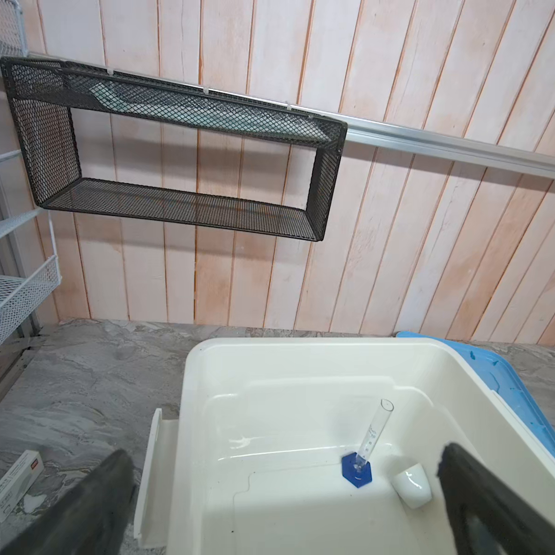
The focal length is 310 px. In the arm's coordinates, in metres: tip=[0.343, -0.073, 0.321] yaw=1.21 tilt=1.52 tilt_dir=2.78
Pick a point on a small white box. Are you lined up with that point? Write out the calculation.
Small white box: pixel (18, 478)
Going straight down, the gripper lands: below the image
Error right in the image: about -0.245 m
Error up in the image: about 0.140 m
Image right, in the arm's axes = (cos(yaw), sin(yaw)) = (cos(1.21), sin(1.21)) = (0.353, 0.936)
Image up, in the arm's axes = (-sin(yaw), cos(yaw)) = (-0.936, 0.353)
Move = error right * image right + error up * image up = -0.245 * (0.353, 0.936) + 0.140 * (-0.936, 0.353) = (-0.218, -0.180) m
Goal = tip + move = (0.343, -0.073) + (-0.218, -0.180) = (0.125, -0.253) m
Distance to move = sqrt((-0.218)^2 + (-0.180)^2) = 0.283 m
Lined up (within 0.02 m)? 0.283 >= 0.02, so no
